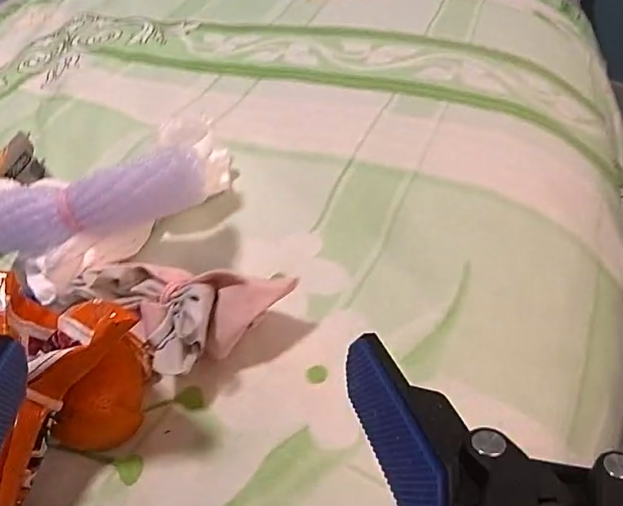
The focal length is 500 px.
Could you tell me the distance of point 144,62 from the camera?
48.5 centimetres

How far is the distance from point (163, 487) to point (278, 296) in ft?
0.315

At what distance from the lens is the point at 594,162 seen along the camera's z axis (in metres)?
0.327

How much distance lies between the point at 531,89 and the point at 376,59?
0.138m

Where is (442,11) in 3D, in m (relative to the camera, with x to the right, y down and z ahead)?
(0.149, -0.243, 0.472)

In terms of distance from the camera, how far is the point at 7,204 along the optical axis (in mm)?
239

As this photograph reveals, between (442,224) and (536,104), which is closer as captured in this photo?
(442,224)

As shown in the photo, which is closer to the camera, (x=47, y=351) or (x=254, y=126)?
(x=47, y=351)

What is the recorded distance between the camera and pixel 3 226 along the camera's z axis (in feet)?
0.793

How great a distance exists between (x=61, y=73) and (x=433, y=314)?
18.98 inches

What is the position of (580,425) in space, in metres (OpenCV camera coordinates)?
(0.134, 0.083, 0.207)

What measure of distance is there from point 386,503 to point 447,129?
24.5 cm

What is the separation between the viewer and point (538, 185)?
0.291 m

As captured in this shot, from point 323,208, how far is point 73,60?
40.1 centimetres

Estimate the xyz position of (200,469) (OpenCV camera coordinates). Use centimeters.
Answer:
(-4.2, 9.2, 19.3)

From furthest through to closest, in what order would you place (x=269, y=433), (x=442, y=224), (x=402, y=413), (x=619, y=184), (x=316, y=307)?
(x=619, y=184) > (x=442, y=224) > (x=316, y=307) > (x=269, y=433) > (x=402, y=413)

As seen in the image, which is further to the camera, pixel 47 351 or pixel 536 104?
pixel 536 104

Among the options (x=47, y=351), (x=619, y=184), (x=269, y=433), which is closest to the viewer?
(x=47, y=351)

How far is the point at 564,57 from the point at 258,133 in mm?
312

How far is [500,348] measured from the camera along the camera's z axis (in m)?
0.222

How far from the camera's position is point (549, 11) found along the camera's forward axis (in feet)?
1.624

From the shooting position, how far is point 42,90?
1.551 feet

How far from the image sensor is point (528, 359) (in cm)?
21.9
